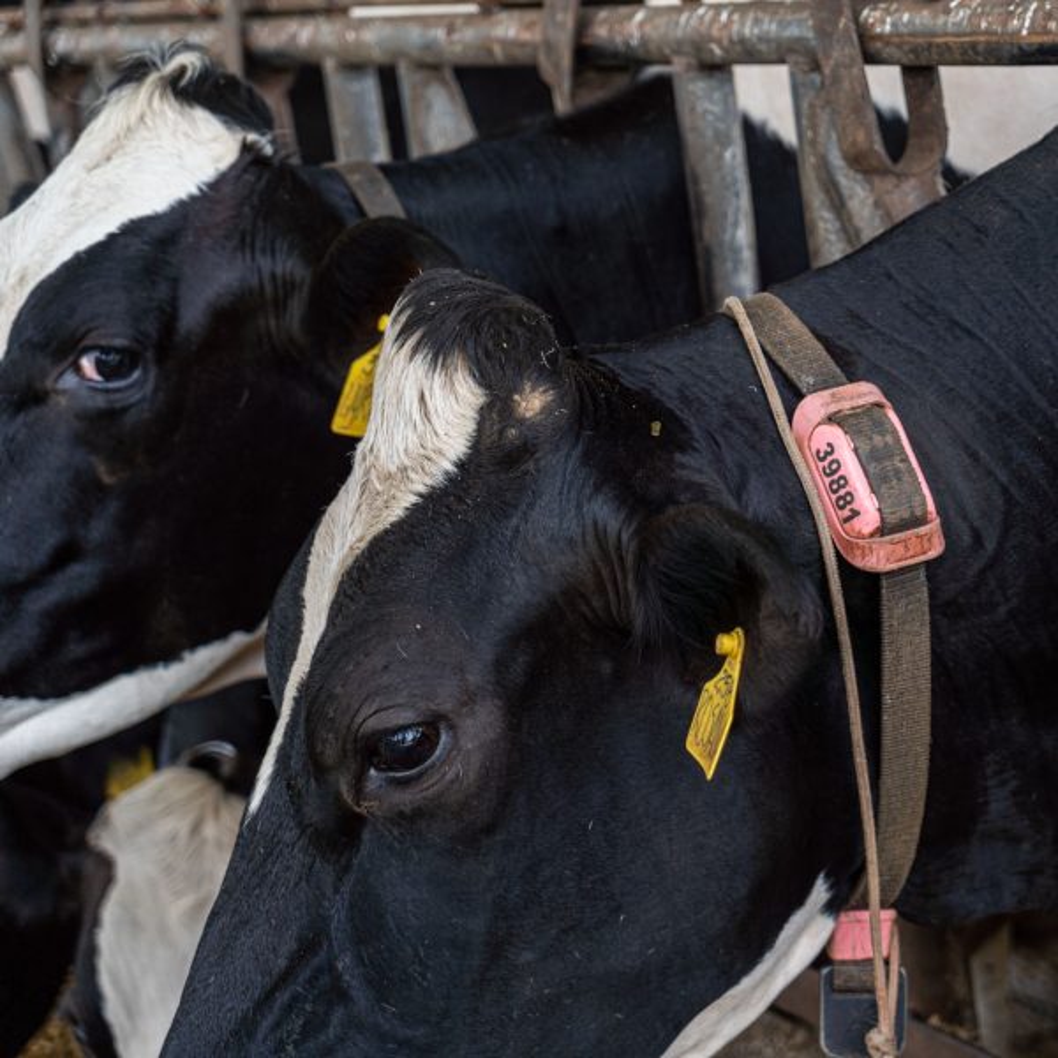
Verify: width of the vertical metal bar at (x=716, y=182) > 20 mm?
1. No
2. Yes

2. Yes

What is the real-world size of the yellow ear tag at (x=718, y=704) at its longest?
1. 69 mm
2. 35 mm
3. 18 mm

1. 69 mm

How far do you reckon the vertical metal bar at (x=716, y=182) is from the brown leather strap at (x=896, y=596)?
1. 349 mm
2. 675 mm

2. 675 mm

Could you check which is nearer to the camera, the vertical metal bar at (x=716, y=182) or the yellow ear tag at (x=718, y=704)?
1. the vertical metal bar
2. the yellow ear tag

2. the yellow ear tag

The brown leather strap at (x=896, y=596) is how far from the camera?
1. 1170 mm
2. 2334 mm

1. 1170 mm

